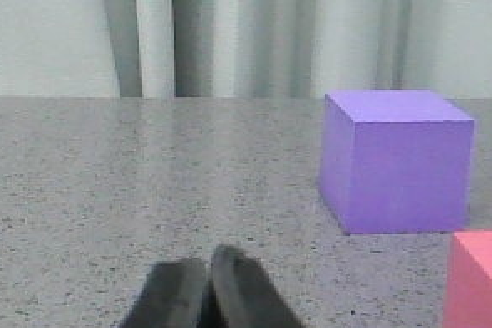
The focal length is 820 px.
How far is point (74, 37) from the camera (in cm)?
65.2
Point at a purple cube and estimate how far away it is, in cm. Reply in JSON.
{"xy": [394, 176], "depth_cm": 41.0}
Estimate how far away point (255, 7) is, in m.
0.67
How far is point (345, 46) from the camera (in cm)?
67.3
